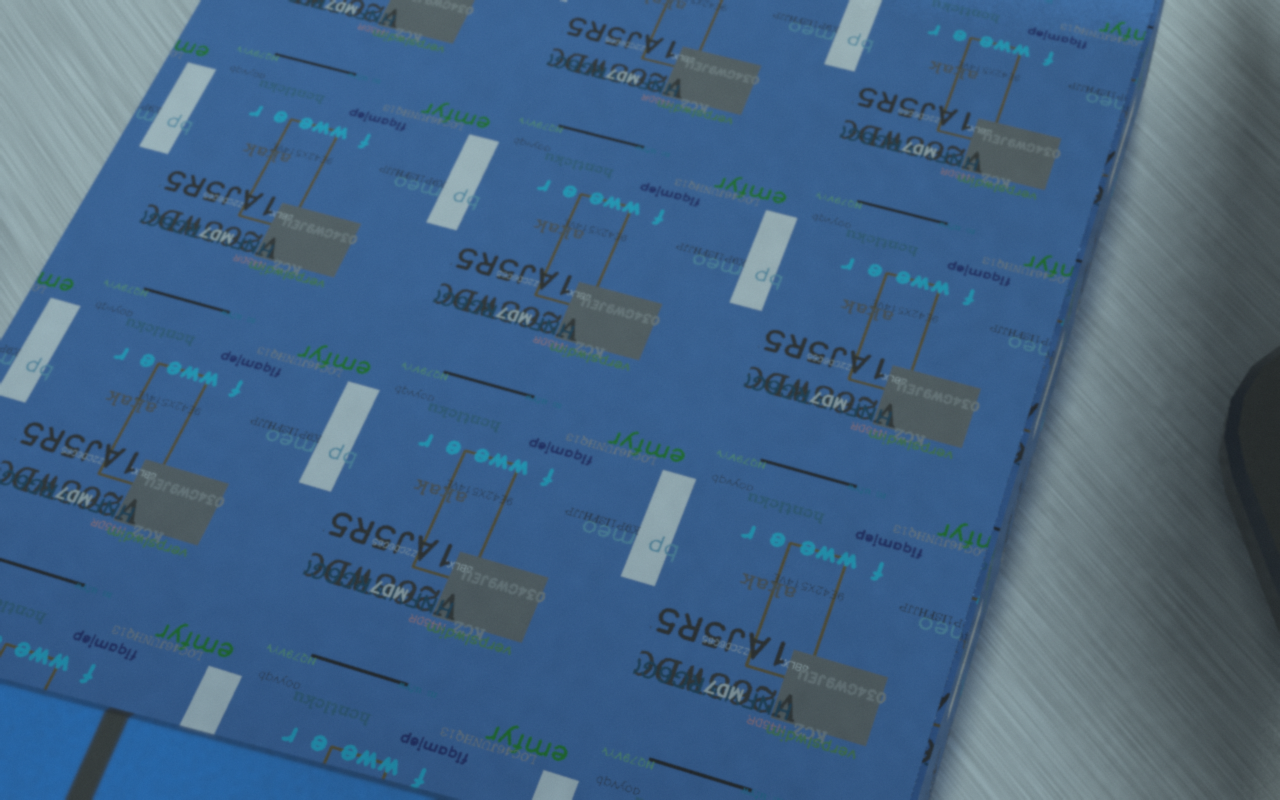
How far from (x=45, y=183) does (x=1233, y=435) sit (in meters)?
0.23

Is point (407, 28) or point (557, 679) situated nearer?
point (557, 679)

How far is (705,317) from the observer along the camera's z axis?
1.283 feet

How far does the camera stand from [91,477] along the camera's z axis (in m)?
0.38

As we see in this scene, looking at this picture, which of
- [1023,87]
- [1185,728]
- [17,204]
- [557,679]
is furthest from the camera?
[17,204]

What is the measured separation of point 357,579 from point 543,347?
51 mm

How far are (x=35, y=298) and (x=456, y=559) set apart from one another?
8.8cm

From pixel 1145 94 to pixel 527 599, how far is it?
0.17m

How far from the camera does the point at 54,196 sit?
454 mm

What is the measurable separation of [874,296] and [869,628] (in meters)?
0.06

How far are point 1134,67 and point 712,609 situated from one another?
0.13 meters

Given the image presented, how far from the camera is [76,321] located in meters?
0.39

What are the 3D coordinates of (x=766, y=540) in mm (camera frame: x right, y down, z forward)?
(20, 22, 368)

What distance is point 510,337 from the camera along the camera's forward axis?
39.0 centimetres

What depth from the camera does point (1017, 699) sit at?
39.1cm

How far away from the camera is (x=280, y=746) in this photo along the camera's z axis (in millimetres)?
352

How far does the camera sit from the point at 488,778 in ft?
1.14

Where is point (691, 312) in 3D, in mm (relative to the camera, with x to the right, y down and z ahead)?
(8, -14, 392)

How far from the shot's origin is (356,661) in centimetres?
35.9

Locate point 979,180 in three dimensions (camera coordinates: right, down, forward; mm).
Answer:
(58, -37, 405)

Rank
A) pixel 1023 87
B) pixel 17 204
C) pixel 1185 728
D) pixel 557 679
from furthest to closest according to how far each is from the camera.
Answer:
pixel 17 204 → pixel 1023 87 → pixel 1185 728 → pixel 557 679

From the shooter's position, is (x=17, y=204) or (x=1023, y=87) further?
(x=17, y=204)

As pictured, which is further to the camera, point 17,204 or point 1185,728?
point 17,204
